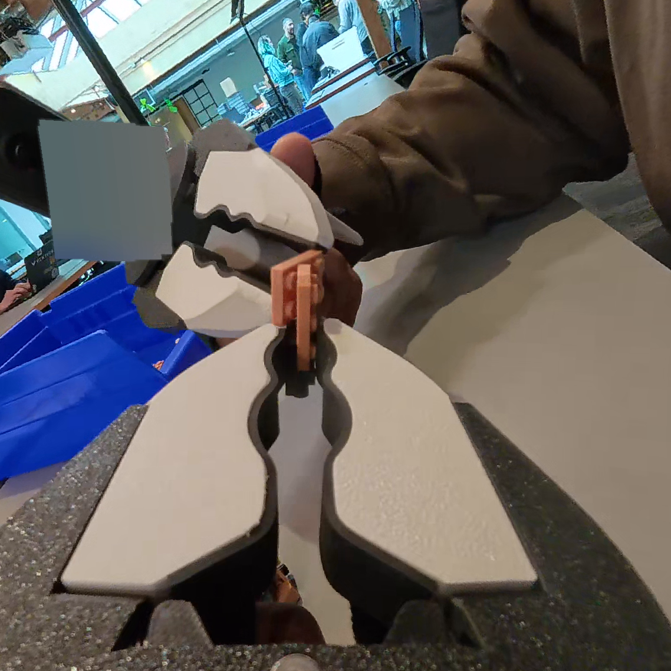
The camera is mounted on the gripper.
I'd like the distance from the camera to the grey table at pixel (593, 408). Use centimeters. Format: JSON
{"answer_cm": 21.9}
Depth difference? the spot at pixel (286, 458) vs. the spot at pixel (313, 505). Use centimeters. Format: JSON
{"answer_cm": 4.3}
So how far is the grey table at pixel (593, 408) from the spot at pixel (629, 411)? Use centimeters. Format: JSON
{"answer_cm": 1.3}
